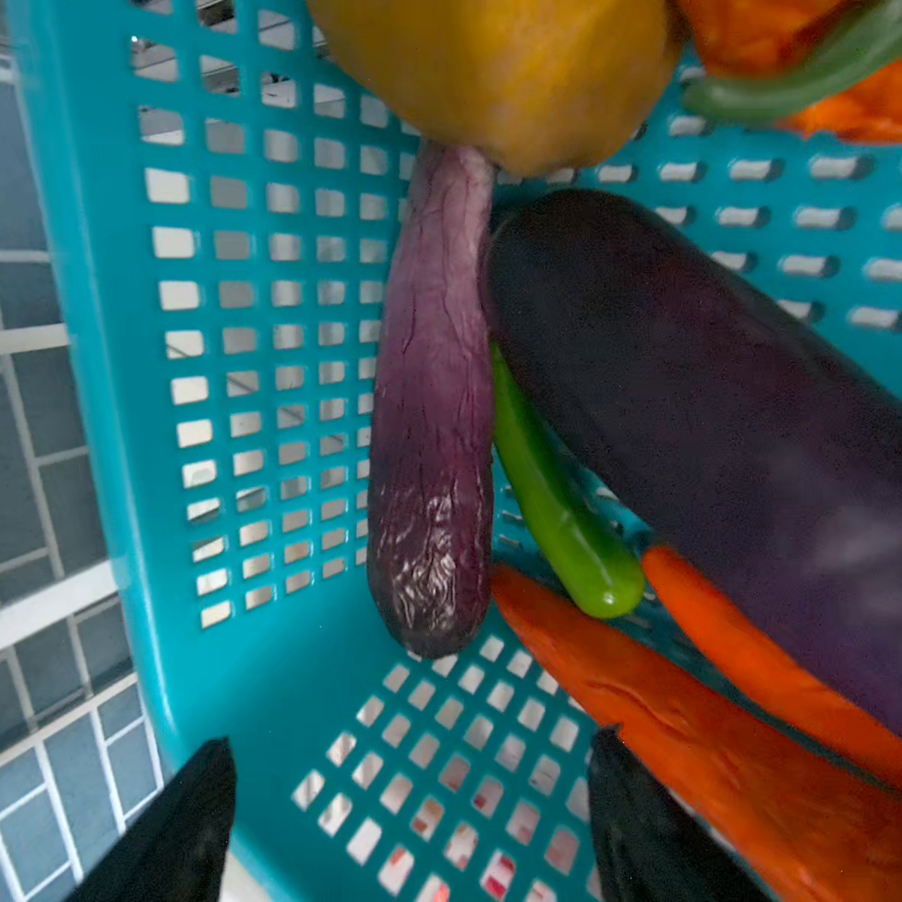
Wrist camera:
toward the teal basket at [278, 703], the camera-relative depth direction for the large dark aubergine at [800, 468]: farther
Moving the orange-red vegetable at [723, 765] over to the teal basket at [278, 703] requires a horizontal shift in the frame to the left.
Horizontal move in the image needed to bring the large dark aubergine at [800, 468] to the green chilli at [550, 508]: left.
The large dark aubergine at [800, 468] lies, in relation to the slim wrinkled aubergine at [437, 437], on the right side of it in the image.
